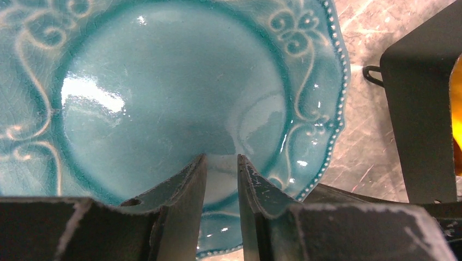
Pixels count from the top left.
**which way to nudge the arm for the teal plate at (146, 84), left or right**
left

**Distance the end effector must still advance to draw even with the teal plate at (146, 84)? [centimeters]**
2.2 centimeters

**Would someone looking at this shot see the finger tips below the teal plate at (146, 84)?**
yes

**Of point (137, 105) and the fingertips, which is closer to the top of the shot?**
point (137, 105)

